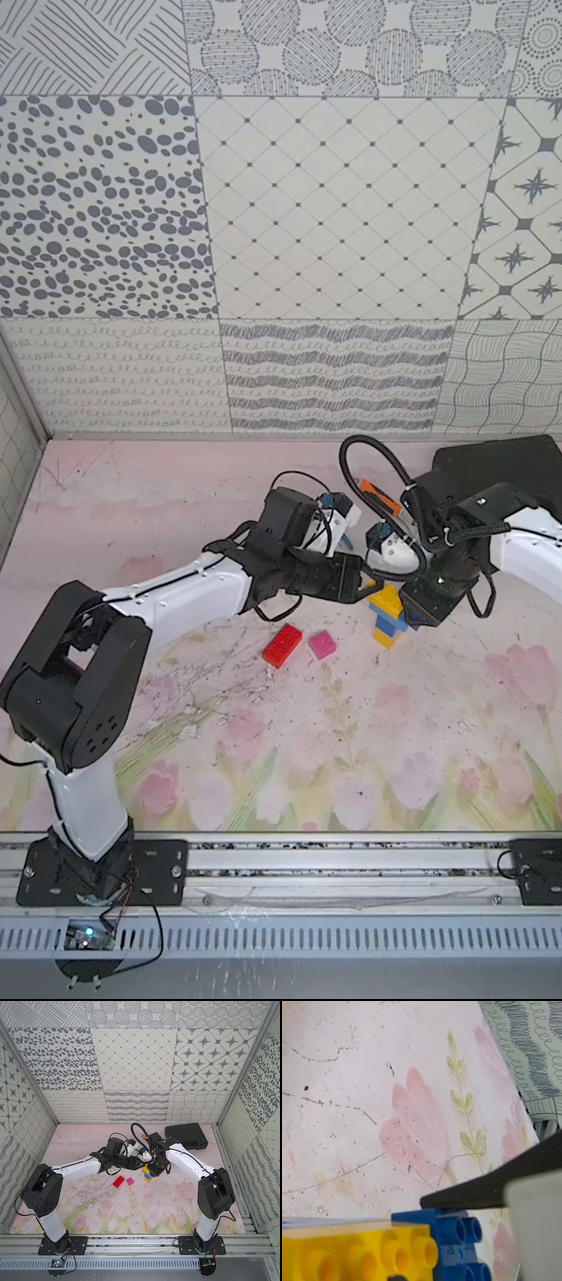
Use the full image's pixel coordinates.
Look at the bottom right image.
What is the depth value of the spot at (463, 1169)? Measure in m. Reply in plain English. Answer: The camera is 0.43 m from the spot at (463, 1169).
Tell me the distance from the viewpoint to the spot at (402, 1054). Measure in m. Reply in plain English. Answer: About 0.36 m.
Estimate how far the spot at (463, 1169) lies from the spot at (482, 1087) in the physical scene. Measure in m. Reply in plain English. Answer: Best guess: 0.12 m.
What is the distance between the camera and the spot at (471, 1015)? Measure in m. Reply in plain English. Answer: 0.51 m.
Which is farther out, the spot at (482, 1087) or the spot at (307, 1008)? Reply in plain English. Answer: Probably the spot at (482, 1087).
farther from camera: the spot at (474, 1130) or the spot at (346, 1034)? Reply in plain English. Answer: The farther one is the spot at (474, 1130).
The spot at (346, 1034) from the spot at (402, 1054), distance? Measure in m. Reply in plain English. Answer: I'd say 0.08 m.
